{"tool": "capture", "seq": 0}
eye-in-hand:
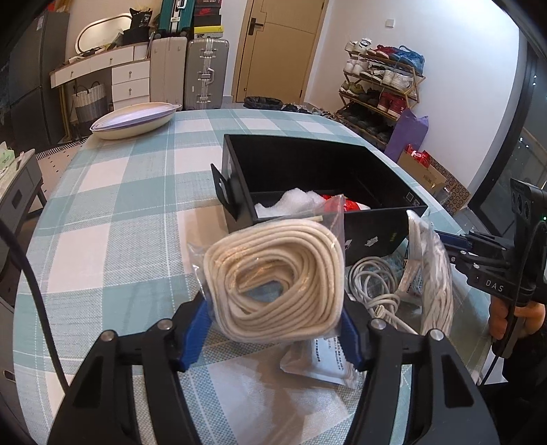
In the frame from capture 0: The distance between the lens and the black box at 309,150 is 222 mm.
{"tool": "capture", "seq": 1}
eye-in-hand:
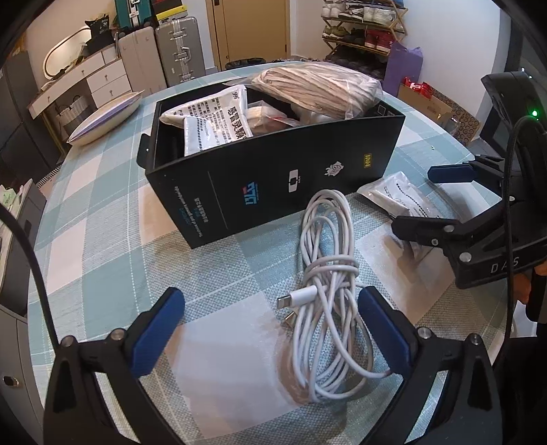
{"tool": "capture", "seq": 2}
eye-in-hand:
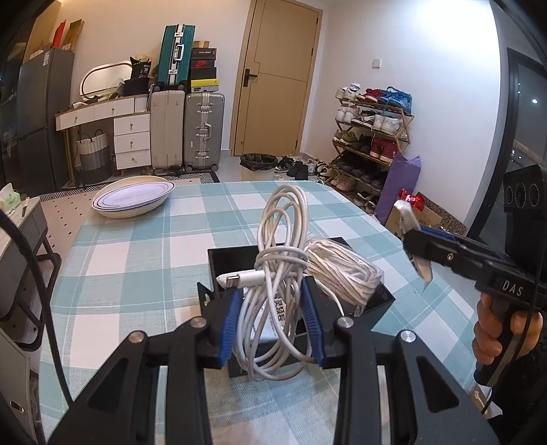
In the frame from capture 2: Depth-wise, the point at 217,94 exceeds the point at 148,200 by 1208 mm.
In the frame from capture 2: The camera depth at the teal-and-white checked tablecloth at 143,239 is 316 mm.
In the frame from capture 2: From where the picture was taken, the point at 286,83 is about 2135 mm away.
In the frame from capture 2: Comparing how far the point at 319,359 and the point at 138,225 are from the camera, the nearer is the point at 319,359.
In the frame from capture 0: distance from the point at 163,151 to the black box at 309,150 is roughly 221 mm
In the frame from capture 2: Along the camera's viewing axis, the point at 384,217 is 1372 mm out.
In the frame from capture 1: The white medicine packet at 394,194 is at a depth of 162 mm.
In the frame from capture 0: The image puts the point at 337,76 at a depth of 1828 mm.
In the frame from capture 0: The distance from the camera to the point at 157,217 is 192 mm.
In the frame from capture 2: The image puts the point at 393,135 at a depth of 1234 mm.
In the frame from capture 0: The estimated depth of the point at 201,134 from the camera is 350 mm.
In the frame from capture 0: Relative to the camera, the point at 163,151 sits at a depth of 285 mm.
